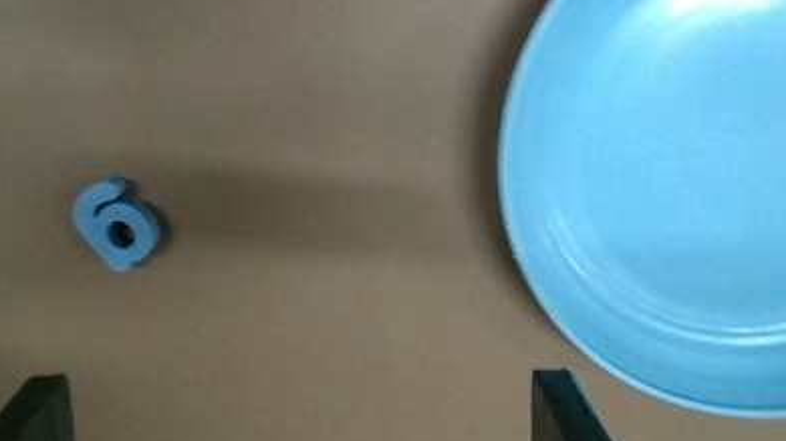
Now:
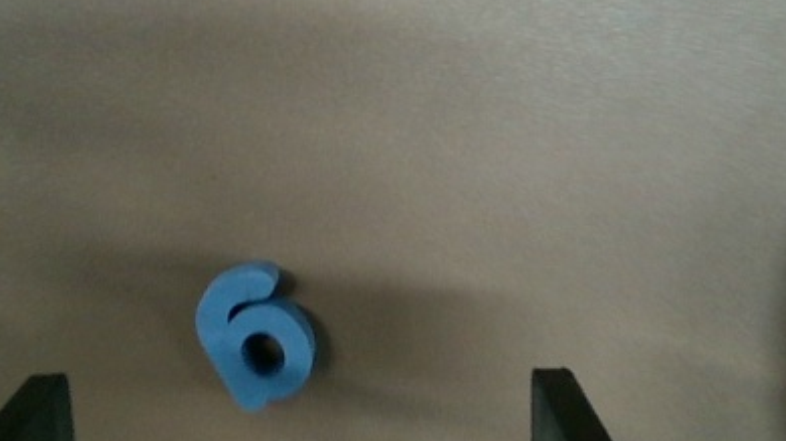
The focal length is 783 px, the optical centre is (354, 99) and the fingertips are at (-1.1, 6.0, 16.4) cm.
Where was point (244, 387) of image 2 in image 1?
[113, 256]
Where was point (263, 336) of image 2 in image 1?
[119, 223]
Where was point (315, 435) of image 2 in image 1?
[167, 281]
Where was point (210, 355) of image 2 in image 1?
[86, 238]
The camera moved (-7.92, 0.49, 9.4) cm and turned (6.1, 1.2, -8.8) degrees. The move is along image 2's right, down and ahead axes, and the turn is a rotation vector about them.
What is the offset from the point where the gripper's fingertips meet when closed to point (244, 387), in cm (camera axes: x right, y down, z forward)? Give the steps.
In image 1: (113, 256)
Lens distortion: small
Corrected for the turn = (113, 256) rotated by (-6.1, -1.2, 8.8) degrees = (60, 304)
Parallax in x = 60 - 244 = -184 px
Pixels from centre = 60 - 354 = -294 px
Depth = (focal length * move right - pixels from centre * move ahead) / parallax = (783 * (-7.92) - (-294) * 9.4) / (-184) = (-6201.36 - (-2763.6)) / (-184) = -3437.76 / (-184) = 18.7 cm
Right of the camera = (x - centre x) * depth / focal length = (244 - 354) * 18.7 / 783 = -2.6 cm
Down from the camera = (y - centre y) * depth / focal length = (387 - 99) * 18.7 / 783 = 6.9 cm
Offset = (right, down, depth) - fingertips = (-2.6, 6.9, 18.7) - (-1.1, 6.0, 16.4) = (-1.5, 0.9, 2.3) cm
Between the fingers? no
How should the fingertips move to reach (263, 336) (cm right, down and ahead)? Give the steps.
In image 1: (119, 223)
Lens distortion: small
Corrected for the turn = (119, 223) rotated by (-6.1, -1.2, 8.8) degrees = (73, 271)
Parallax in x = 73 - 263 = -190 px
Pixels from centre = 73 - 354 = -281 px
Depth = (focal length * move right - pixels from centre * move ahead) / parallax = (783 * (-7.92) - (-281) * 9.4) / (-190) = (-6201.36 - (-2641.4)) / (-190) = -3559.96 / (-190) = 18.7 cm
Right of the camera = (x - centre x) * depth / focal length = (263 - 354) * 18.7 / 783 = -2.2 cm
Down from the camera = (y - centre y) * depth / focal length = (336 - 99) * 18.7 / 783 = 5.7 cm
Offset = (right, down, depth) - fingertips = (-2.2, 5.7, 18.7) - (-1.1, 6.0, 16.4) = (-1.1, -0.3, 2.3) cm
Between the fingers? no
